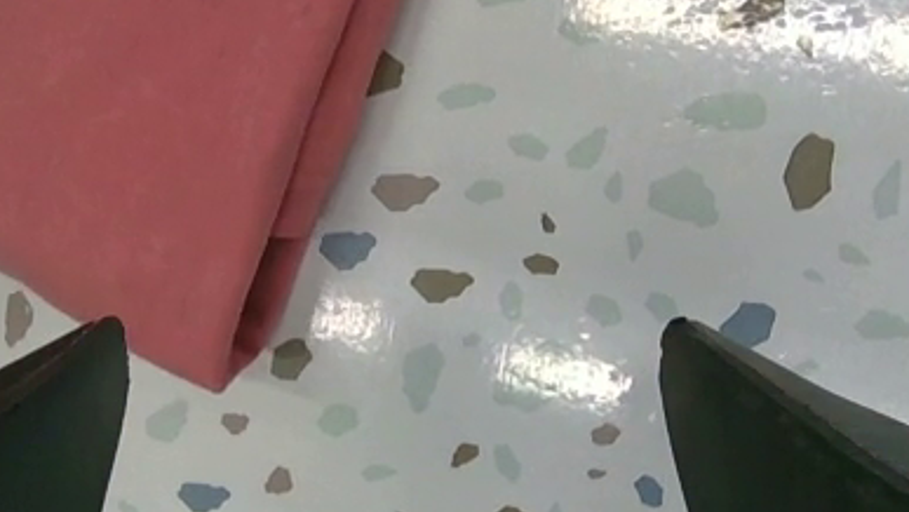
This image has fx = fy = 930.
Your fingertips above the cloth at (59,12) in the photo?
no
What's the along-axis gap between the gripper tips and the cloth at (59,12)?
15.9 cm
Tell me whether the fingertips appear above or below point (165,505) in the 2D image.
above
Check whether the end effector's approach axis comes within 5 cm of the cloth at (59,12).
no
